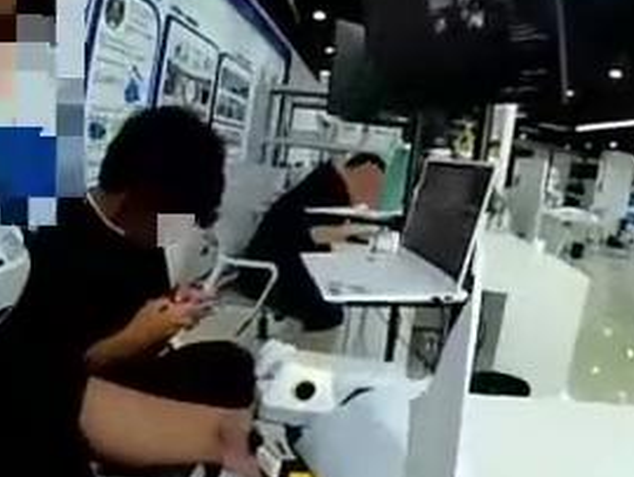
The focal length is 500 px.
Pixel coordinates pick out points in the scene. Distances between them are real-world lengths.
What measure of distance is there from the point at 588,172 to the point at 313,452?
18.409ft

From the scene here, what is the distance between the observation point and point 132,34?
228.4 cm

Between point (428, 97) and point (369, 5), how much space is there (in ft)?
1.08

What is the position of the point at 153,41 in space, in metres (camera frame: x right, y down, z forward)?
(-0.954, -1.113, 2.531)

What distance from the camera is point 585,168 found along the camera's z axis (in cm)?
501.5

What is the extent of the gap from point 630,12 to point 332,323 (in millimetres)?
3312

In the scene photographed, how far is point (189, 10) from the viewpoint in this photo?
9.471 ft

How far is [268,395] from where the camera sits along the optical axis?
17.91 inches

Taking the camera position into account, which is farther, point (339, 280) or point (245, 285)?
point (245, 285)

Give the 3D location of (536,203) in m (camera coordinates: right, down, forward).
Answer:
(1.652, -0.303, 3.505)

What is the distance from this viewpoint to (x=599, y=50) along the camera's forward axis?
4.00 m

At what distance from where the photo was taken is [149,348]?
962mm

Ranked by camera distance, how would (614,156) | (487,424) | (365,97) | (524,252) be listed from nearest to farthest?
(487,424) < (365,97) < (524,252) < (614,156)

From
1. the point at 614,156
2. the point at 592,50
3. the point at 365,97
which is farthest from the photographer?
the point at 614,156

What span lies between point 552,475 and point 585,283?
1.72 m

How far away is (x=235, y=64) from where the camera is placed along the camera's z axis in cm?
400.3

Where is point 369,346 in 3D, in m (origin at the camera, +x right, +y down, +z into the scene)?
(0.229, 0.477, 2.143)

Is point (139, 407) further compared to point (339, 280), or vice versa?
point (339, 280)

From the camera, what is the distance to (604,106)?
4845 mm

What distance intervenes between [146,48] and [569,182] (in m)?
4.62

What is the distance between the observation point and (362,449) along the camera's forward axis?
36.5cm

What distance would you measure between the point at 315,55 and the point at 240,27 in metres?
1.94
